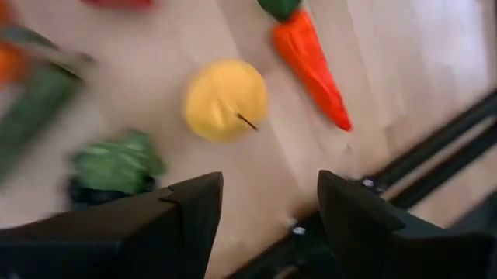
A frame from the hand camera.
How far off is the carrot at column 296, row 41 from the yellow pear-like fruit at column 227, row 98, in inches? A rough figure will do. About 4 inches
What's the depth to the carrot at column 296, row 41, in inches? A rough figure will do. About 9 inches
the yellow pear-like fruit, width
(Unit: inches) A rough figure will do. About 3 inches
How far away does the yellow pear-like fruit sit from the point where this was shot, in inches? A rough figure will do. About 8 inches
